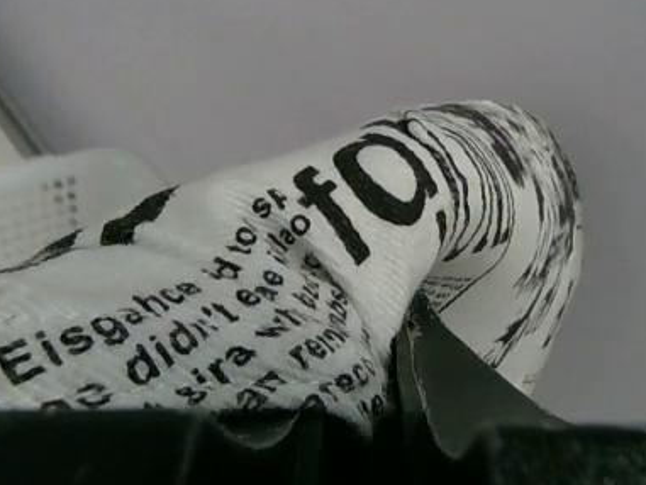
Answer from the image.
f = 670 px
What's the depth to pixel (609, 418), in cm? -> 33.2 centimetres
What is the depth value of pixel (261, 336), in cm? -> 7.8 centimetres
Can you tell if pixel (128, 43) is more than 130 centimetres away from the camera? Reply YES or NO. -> NO
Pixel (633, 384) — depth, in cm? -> 31.5 centimetres
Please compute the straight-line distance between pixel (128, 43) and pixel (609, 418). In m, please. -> 0.431 metres
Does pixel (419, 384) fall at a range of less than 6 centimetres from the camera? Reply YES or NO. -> NO
